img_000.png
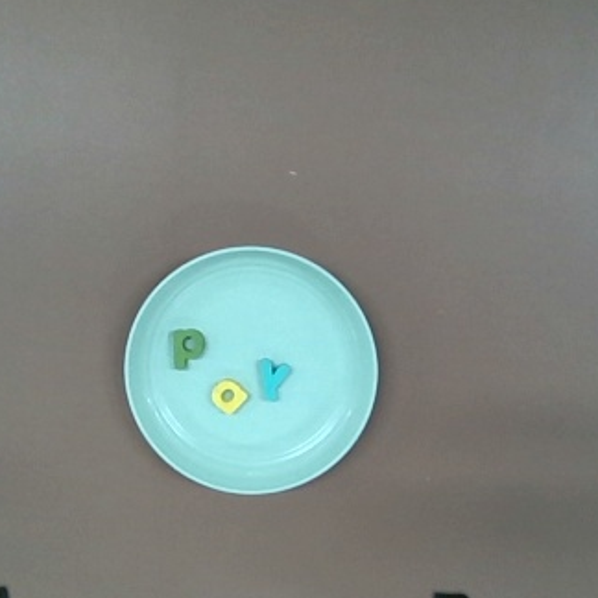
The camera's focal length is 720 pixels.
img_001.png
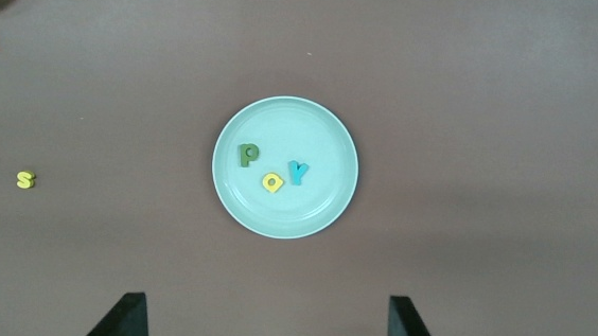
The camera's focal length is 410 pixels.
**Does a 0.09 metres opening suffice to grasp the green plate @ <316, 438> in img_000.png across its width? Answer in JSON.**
{"result": false}

